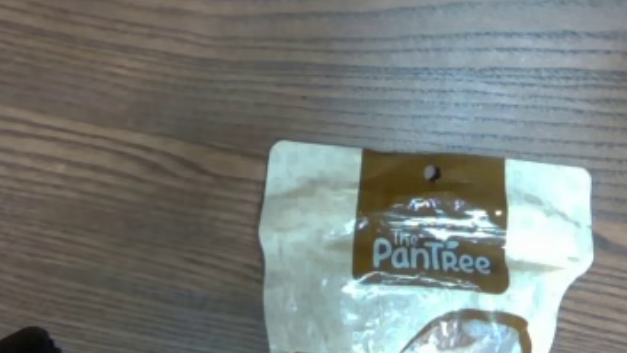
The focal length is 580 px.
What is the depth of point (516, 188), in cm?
27.6
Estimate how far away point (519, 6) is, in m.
0.274
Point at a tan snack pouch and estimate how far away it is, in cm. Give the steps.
Pixel: (431, 245)
Edge pixels: (264, 308), (557, 308)
Size in the image = 557 - 264 = 293 px
Real size: about 14.0 cm
Depth = focal length * real size / size in the image = 580 * 14.0 / 293 = 27.7 cm
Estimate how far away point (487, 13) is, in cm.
27.4
